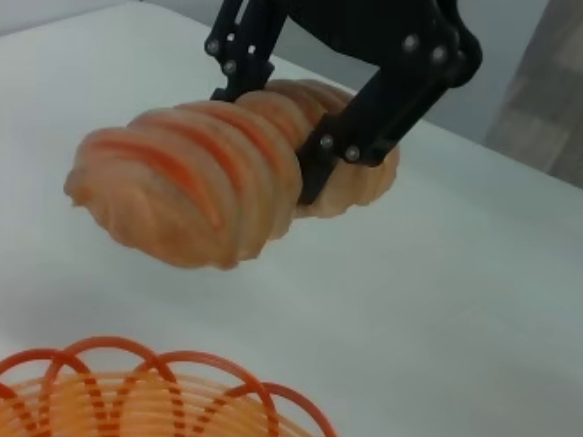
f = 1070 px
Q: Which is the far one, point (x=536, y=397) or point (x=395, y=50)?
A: Point (x=536, y=397).
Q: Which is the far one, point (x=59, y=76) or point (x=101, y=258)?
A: Point (x=59, y=76).
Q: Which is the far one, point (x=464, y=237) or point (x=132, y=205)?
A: Point (x=464, y=237).
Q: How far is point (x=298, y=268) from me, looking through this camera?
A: 0.558 metres.
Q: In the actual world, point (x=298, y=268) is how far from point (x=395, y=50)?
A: 0.246 metres.
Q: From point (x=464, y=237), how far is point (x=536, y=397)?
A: 0.162 metres.
